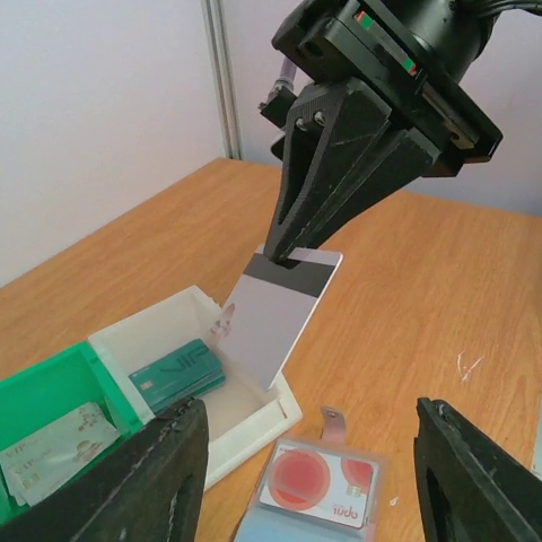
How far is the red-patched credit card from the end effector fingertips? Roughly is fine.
12 in
